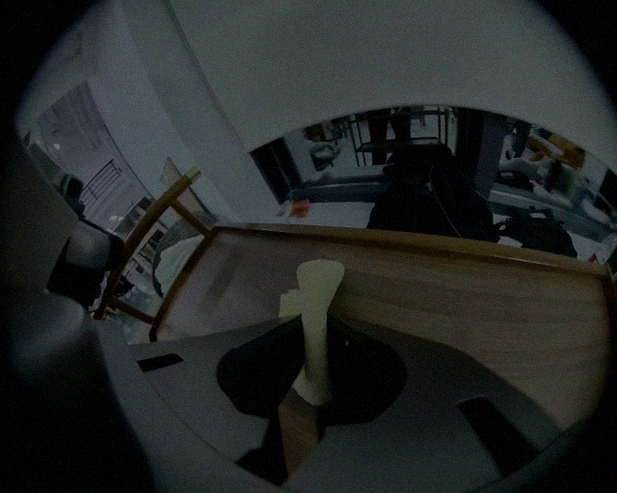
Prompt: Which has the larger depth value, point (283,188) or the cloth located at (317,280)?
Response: point (283,188)

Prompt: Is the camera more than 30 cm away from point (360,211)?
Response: yes

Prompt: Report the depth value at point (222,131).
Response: Maybe 47.4 cm.

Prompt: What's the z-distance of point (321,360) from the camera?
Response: Point (321,360) sits about 8.7 cm away.

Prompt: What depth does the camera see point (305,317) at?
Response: 9.3 cm or so.

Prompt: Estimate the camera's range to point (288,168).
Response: 83.8 cm.

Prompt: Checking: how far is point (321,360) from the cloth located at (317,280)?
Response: Approximately 5.8 cm.

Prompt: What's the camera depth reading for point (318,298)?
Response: About 9.6 cm from the camera.

